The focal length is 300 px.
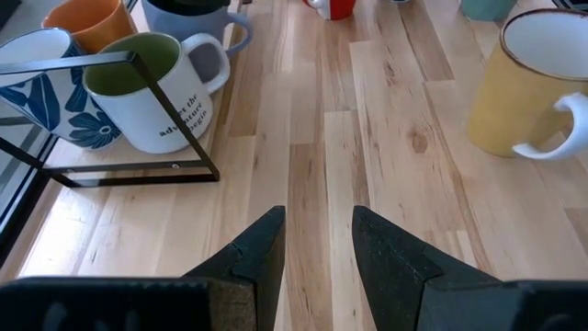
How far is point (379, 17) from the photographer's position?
488mm

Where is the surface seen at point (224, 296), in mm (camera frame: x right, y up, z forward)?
(-9, -17, 39)

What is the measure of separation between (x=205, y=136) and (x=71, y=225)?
0.190 meters

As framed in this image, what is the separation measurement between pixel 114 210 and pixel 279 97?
251 mm

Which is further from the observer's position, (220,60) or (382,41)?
(382,41)

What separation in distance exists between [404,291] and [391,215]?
0.247 m

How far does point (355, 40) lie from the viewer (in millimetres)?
464

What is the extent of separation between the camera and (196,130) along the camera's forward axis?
31.4 centimetres

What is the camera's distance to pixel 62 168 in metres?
0.335

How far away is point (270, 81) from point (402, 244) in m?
0.396

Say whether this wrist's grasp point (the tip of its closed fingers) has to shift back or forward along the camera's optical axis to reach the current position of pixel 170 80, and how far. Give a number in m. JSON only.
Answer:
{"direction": "forward", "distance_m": 0.156}

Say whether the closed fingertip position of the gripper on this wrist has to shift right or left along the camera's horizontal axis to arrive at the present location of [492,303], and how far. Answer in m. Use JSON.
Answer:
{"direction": "right", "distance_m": 0.018}

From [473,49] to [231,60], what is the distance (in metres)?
0.362

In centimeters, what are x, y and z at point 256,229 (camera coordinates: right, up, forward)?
(-1.1, -1.7, 8.4)

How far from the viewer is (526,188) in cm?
30.0

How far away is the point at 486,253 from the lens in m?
0.272

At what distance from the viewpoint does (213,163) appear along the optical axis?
1.091 ft

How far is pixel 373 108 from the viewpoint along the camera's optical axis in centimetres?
38.4

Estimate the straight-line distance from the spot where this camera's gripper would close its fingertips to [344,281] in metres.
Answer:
0.189

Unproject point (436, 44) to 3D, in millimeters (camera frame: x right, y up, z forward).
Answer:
(207, 182, 435)

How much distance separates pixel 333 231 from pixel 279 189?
77 mm

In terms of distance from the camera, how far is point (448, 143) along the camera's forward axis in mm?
341

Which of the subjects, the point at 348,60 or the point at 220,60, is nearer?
the point at 220,60

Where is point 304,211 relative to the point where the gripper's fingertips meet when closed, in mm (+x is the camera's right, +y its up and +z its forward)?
(-1, -27, 209)

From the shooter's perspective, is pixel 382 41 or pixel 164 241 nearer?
pixel 164 241

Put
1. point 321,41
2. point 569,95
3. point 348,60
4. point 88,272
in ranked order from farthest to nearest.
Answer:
point 321,41 → point 348,60 → point 88,272 → point 569,95

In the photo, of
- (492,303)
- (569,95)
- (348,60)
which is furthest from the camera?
(348,60)
